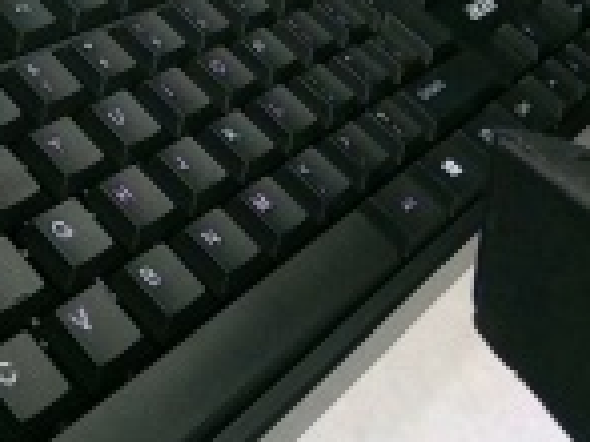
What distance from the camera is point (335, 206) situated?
0.726 ft

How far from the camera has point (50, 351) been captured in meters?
0.165

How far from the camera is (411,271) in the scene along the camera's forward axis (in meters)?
0.223

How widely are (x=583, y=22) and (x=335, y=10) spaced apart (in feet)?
0.389

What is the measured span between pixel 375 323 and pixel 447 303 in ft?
0.133

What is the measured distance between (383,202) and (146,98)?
65 millimetres

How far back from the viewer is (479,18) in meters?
0.314

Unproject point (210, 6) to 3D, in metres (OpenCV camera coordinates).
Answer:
(-0.024, -0.061, 0.245)

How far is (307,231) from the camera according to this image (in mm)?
214

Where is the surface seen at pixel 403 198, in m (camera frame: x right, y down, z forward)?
(0.026, -0.006, 0.231)

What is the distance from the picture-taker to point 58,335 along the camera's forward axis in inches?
6.52

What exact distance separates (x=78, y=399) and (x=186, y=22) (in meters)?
0.116

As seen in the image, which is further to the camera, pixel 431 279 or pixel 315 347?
pixel 431 279

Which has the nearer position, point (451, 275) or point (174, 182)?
point (174, 182)

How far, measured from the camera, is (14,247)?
0.170 metres

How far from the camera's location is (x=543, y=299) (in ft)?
0.321

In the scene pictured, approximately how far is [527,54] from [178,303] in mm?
180

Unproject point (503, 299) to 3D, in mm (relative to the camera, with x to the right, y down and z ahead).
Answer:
(23, 8, 106)

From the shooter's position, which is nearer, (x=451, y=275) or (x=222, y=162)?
(x=222, y=162)

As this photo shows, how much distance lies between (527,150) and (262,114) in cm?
13.5

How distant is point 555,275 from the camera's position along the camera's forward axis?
3.74 inches
